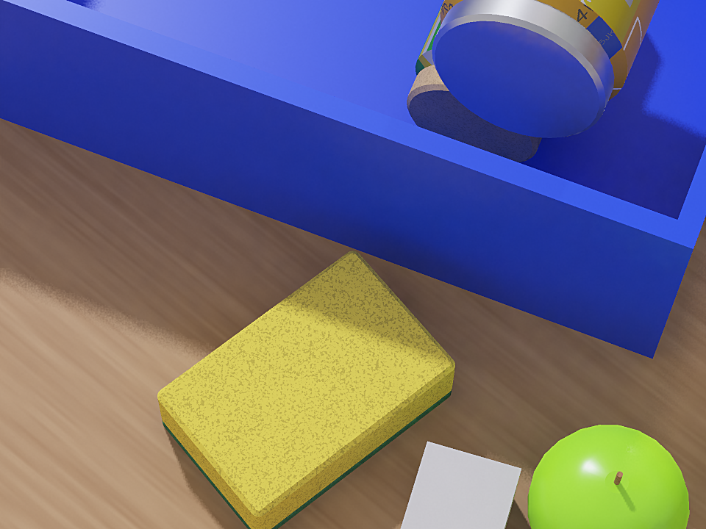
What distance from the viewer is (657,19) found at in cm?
106.0

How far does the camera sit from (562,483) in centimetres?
91.0

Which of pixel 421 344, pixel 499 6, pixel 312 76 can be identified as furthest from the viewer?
pixel 312 76

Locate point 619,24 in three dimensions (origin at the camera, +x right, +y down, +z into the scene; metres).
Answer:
(0.107, -0.097, 0.897)

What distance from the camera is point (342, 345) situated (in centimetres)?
95.5

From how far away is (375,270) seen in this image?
1.009 meters

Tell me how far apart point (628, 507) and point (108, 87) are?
0.286 meters

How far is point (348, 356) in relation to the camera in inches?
37.53

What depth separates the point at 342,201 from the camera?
3.192 ft

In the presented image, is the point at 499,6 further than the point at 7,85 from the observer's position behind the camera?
No

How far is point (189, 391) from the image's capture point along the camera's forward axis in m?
0.946

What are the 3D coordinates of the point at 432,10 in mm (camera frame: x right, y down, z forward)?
(38, -121, 1061)

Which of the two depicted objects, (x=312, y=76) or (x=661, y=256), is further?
(x=312, y=76)

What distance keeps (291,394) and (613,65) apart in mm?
194

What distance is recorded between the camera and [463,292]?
1005 mm

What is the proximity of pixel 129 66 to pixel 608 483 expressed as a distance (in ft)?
0.866
